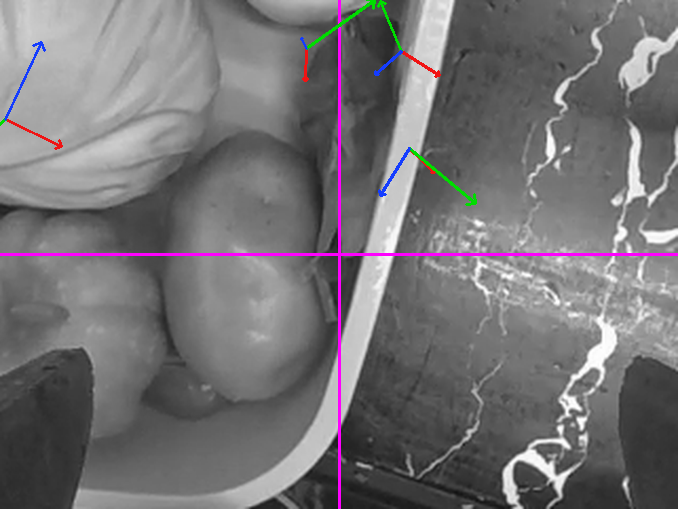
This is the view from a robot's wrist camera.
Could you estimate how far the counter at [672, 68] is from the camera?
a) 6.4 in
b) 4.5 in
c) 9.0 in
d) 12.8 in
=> d
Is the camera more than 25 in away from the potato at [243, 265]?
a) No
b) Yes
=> a
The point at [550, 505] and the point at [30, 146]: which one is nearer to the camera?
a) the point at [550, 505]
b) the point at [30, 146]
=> b
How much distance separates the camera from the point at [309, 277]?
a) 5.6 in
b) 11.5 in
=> b
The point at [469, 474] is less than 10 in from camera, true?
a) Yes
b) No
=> b
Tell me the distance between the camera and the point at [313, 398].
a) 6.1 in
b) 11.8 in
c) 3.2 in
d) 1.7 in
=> b
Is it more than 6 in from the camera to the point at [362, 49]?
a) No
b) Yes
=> b
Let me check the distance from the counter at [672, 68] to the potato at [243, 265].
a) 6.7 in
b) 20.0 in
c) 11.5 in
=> a
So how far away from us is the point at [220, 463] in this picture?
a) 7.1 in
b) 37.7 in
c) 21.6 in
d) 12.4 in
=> d
